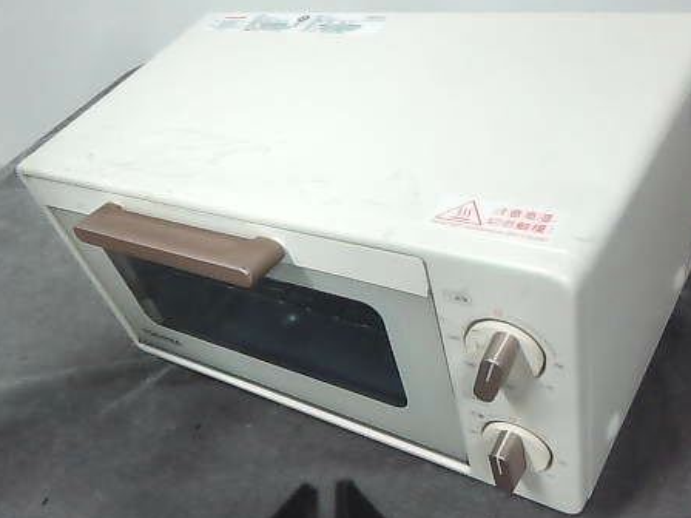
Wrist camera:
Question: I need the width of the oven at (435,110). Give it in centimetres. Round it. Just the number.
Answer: 27

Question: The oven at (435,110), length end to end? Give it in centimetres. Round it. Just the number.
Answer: 39

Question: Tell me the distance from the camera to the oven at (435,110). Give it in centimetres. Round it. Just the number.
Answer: 36

